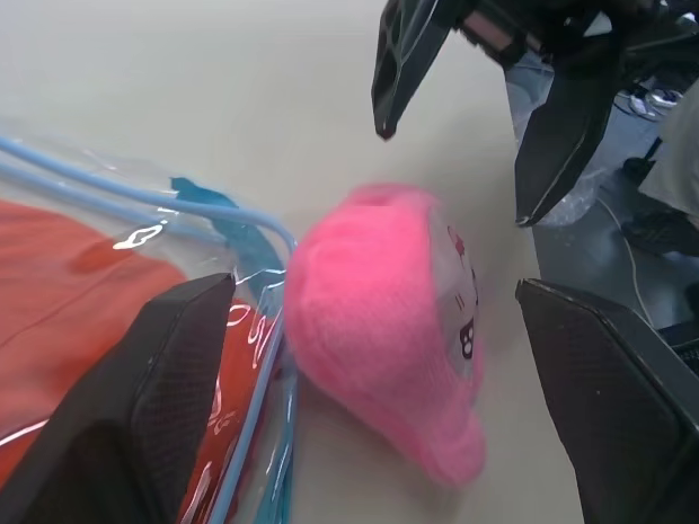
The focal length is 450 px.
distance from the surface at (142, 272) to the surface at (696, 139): 1090 mm
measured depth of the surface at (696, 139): 887 mm
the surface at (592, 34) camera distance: 155 mm
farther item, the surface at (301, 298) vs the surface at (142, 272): the surface at (142, 272)
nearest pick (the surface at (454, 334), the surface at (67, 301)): the surface at (454, 334)
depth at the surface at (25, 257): 151 mm
